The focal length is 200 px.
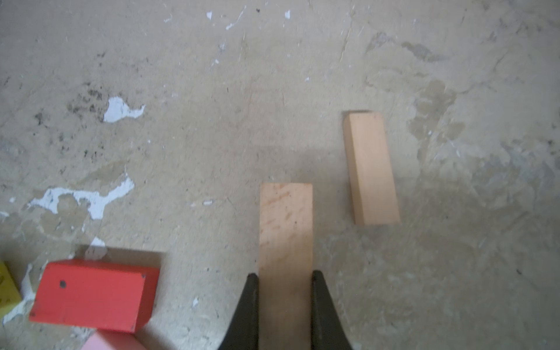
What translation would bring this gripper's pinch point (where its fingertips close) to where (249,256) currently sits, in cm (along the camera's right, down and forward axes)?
(-1.9, 0.2, 4.0)

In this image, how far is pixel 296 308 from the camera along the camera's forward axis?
7.1 cm

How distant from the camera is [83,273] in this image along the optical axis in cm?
11.6

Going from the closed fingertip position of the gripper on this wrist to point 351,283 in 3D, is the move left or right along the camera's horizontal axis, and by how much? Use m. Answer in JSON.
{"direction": "right", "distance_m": 0.050}

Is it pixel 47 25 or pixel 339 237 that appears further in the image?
pixel 47 25

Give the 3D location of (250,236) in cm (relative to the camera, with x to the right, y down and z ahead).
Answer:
(-2.0, 4.1, 13.7)

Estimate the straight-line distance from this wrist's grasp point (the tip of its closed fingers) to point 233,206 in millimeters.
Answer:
64

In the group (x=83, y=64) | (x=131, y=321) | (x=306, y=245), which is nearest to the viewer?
(x=306, y=245)

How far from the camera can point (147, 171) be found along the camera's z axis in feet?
0.477

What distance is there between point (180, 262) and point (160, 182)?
5.5 centimetres

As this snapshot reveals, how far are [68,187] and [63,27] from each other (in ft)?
0.450

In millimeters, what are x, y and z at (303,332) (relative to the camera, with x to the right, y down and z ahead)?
(7, 47, 62)

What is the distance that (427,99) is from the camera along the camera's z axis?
167mm

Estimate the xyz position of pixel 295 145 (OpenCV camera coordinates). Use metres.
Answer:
(0.013, -0.020, 0.153)

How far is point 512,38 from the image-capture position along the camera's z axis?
185 mm

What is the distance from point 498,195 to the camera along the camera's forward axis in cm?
15.0

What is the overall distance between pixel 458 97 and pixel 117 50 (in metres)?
0.294

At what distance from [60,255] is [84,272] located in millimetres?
35

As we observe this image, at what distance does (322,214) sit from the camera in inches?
5.62

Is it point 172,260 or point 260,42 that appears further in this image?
point 260,42

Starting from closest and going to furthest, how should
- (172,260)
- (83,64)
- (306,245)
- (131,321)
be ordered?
(306,245) < (131,321) < (172,260) < (83,64)

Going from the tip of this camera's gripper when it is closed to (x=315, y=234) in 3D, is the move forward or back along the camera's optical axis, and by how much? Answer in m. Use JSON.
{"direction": "forward", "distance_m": 0.045}

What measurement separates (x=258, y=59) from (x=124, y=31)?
0.395ft

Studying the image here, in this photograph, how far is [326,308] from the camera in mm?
65

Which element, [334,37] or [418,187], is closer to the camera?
[418,187]

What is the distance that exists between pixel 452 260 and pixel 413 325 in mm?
50

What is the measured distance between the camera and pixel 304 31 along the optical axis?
0.587 feet
